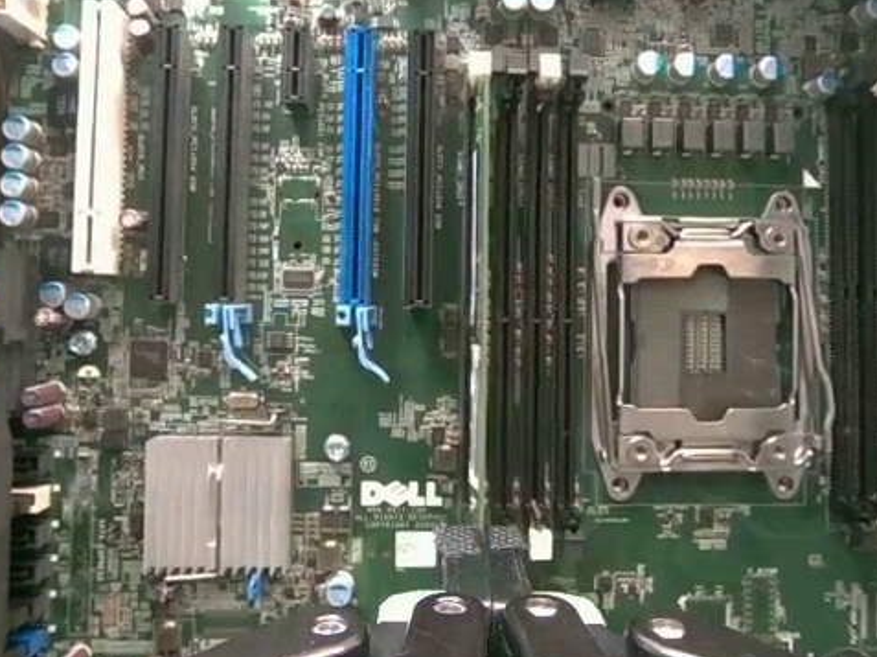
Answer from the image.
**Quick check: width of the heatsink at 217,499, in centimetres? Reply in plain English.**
To fit around the heatsink at 217,499, the fingers should spread 4.4 centimetres.

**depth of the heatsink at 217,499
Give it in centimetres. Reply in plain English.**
The estimated depth of the heatsink at 217,499 from the camera is 22.7 centimetres.

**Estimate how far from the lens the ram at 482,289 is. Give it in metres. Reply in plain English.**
The camera is separated from the ram at 482,289 by 0.219 metres.

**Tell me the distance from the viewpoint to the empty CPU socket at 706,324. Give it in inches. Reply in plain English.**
Measured from the camera, the empty CPU socket at 706,324 is 9.5 inches away.

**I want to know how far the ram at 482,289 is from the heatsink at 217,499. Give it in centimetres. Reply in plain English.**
The distance from the ram at 482,289 to the heatsink at 217,499 is 10.6 centimetres.

